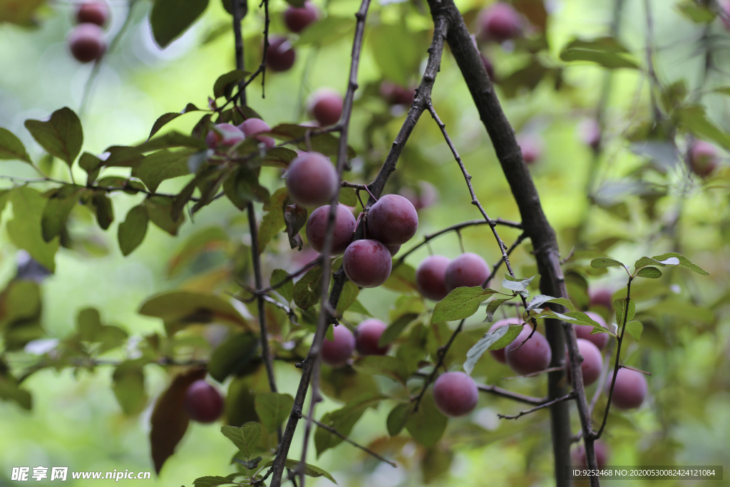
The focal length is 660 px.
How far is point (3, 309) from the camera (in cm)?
57.2
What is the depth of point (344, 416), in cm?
42.5
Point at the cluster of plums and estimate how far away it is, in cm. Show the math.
Pixel: (379, 222)
Edge pixels: (289, 165), (391, 259)
Size in pixels = √((391 − 289)² + (259 − 165)²) = 139 px
Real size ≈ 6.5 cm
Depth = focal length × real size / size in pixels = 660 × 6.5 / 139 = 30.9 cm
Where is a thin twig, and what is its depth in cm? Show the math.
Pixel: (353, 443)
Edge pixels: (312, 420), (397, 467)
Size in pixels = √((397 − 312)² + (467 − 420)²) = 97 px
Real size ≈ 5.5 cm
Depth = focal length × real size / size in pixels = 660 × 5.5 / 97 = 37.4 cm
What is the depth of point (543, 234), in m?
0.407
